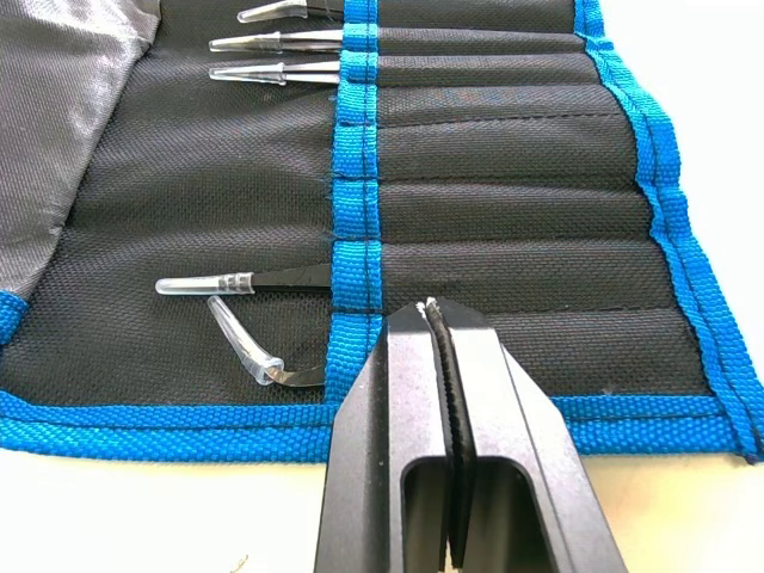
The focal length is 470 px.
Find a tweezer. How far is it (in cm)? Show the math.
Position in the image: (319, 72)
Endpoints: (209, 75), (338, 72)
Size in the image = sqrt((338 - 209)**2 + (75 - 72)**2) = 129 px
Real size ~ 4.1 cm
Distance = focal length * real size / size in the image = 470 * 4.1 / 129 = 14.9 cm
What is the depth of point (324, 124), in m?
0.133
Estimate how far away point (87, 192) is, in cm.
12.4
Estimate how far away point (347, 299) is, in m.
0.104
